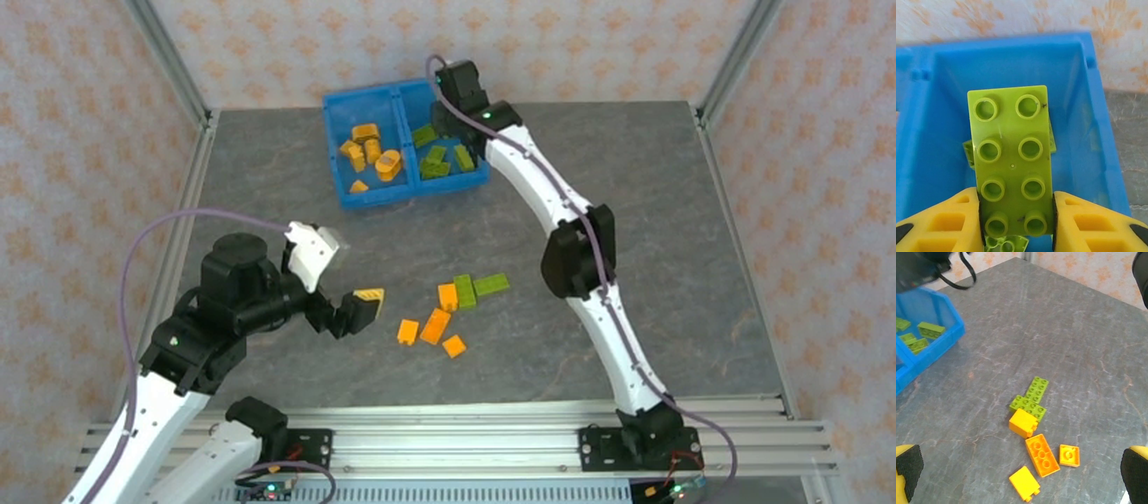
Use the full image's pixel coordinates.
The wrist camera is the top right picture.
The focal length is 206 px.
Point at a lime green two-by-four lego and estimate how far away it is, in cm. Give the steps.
Position in the image: (1010, 157)
Endpoints: (1007, 88), (1017, 234)
Size in pixels = √((1017 − 1007)² + (234 − 88)²) = 146 px
Physical size ≈ 6.1 cm
Depth = focal length × physical size / size in pixels = 206 × 6.1 / 146 = 8.6 cm
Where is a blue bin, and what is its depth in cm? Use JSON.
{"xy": [1008, 52], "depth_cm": 18.9}
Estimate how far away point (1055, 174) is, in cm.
23.9
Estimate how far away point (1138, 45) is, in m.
0.223
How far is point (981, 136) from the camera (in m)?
0.083
